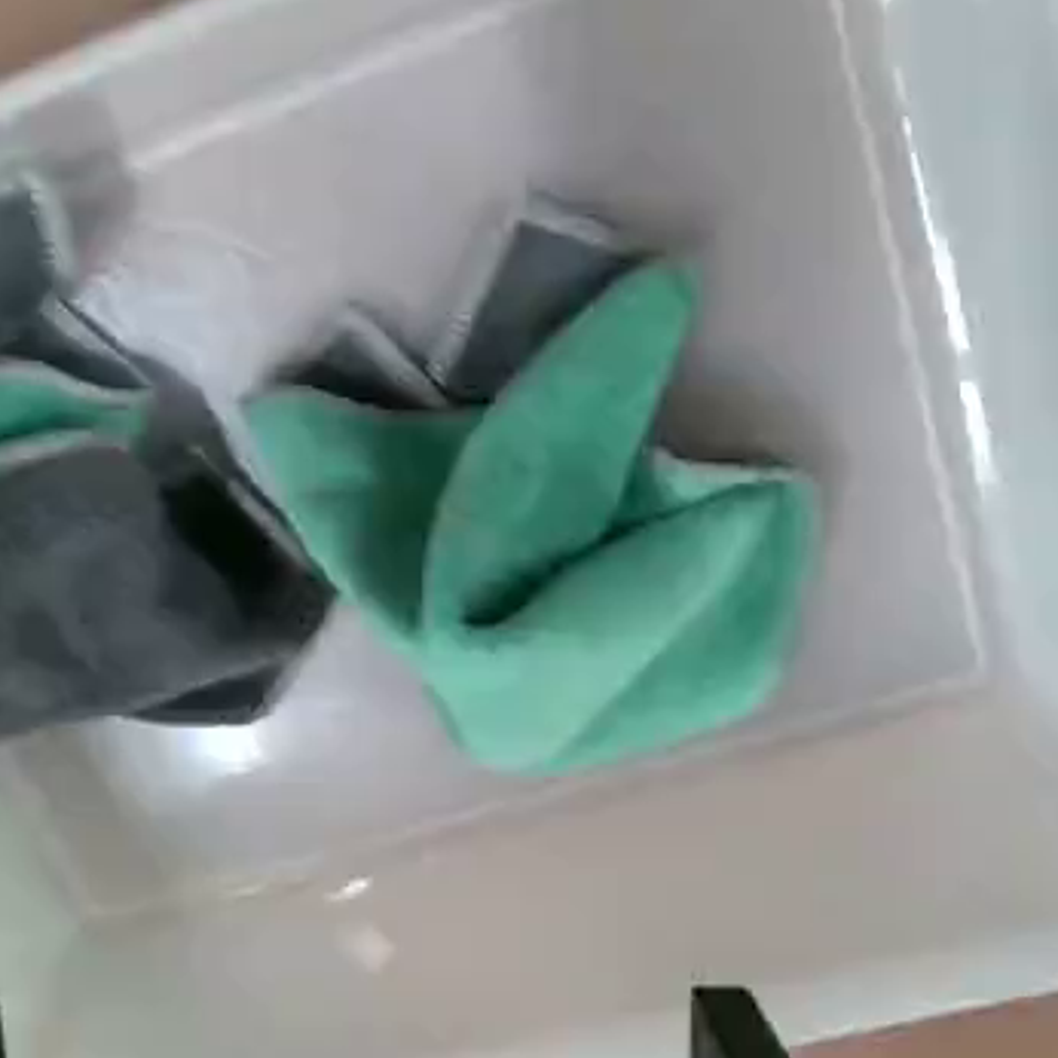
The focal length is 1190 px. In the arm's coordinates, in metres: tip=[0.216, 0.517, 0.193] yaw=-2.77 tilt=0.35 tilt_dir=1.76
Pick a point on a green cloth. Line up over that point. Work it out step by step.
Green cloth: pixel (588, 594)
Where the gripper would land: (421, 615)
Gap right in the image ≈ 0.036 m
Gap up in the image ≈ 0.001 m
Image right, in the arm's axes = (cos(yaw), sin(yaw)) = (cos(-2.77), sin(-2.77)) = (-0.932, -0.363)
Image up, in the arm's axes = (-sin(yaw), cos(yaw)) = (0.363, -0.932)
Move = gap right * image right + gap up * image up = 0.036 * (-0.932, -0.363) + 0.001 * (0.363, -0.932) = (-0.033, -0.014) m
Target = tip + move = (0.216, 0.517) + (-0.033, -0.014) = (0.183, 0.503) m
Distance to move = sqrt((-0.033)^2 + (-0.014)^2) = 0.036 m
Lined up before moving (within 0.02 m)? 0.036 >= 0.02, so no
